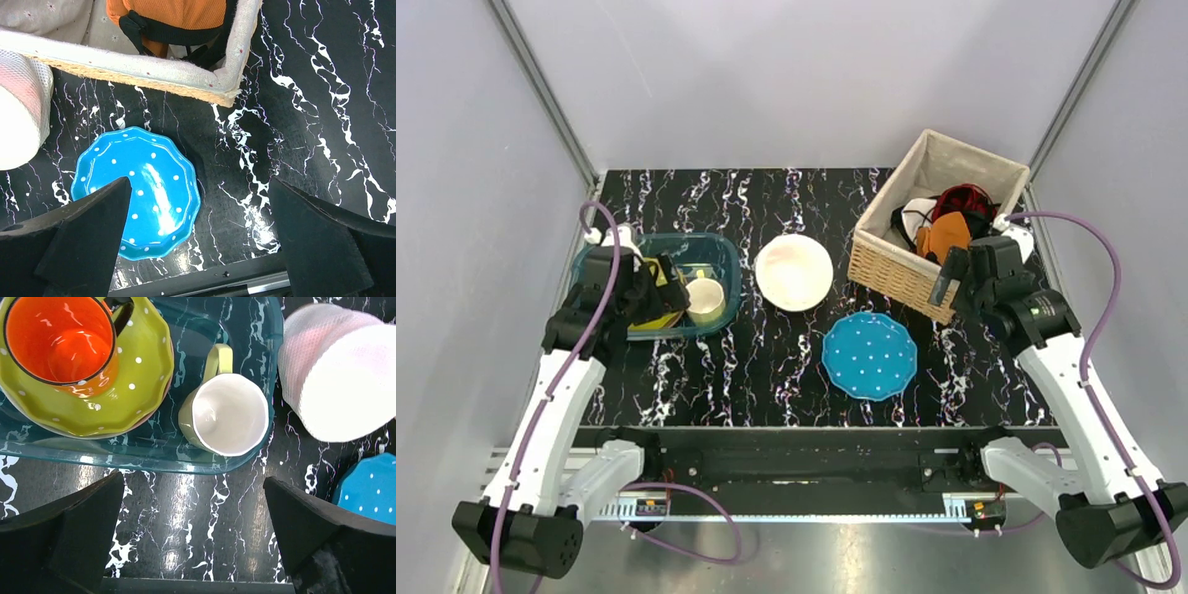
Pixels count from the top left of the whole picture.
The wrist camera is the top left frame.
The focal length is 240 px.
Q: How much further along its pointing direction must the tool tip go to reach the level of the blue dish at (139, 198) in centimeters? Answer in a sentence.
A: That'd be 10.1 cm.
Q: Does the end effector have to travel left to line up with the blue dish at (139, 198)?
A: yes
